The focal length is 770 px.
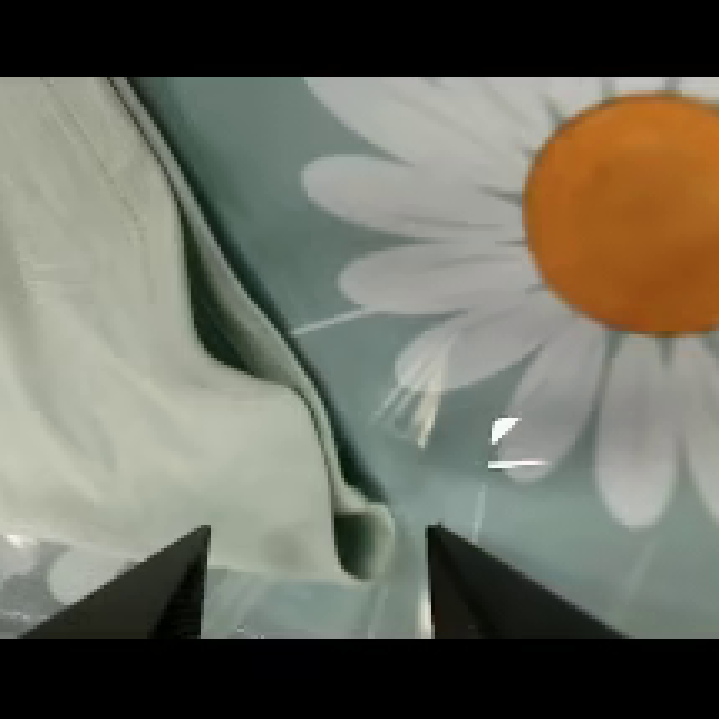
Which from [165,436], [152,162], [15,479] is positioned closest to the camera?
[152,162]

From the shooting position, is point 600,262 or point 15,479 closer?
point 600,262

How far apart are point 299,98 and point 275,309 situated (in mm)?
46

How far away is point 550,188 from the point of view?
119mm

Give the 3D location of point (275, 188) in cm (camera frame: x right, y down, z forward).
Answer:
(-1.6, -3.2, 14.7)

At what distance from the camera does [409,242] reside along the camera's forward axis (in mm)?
138

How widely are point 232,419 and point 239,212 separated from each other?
5.7 centimetres

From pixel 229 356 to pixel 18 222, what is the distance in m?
0.068

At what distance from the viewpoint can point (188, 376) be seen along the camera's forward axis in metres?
0.189

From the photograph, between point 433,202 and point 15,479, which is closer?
point 433,202

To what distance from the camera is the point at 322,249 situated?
0.489 feet

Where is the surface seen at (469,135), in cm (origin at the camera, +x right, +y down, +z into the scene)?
(1.7, -3.4, 12.1)

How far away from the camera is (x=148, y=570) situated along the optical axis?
6.15 inches

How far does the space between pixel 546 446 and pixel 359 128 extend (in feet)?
0.222

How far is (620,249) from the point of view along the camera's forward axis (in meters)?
0.119

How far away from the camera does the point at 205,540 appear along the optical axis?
0.598 ft

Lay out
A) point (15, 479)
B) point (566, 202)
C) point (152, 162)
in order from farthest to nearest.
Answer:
point (15, 479) > point (152, 162) > point (566, 202)

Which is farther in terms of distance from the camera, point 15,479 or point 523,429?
point 15,479

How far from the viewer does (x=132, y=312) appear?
18.9cm

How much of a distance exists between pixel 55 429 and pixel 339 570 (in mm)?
108

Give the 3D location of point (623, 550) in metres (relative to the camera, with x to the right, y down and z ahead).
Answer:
(0.051, 0.037, 0.151)

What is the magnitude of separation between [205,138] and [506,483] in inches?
3.57

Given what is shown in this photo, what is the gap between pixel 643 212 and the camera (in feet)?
0.375
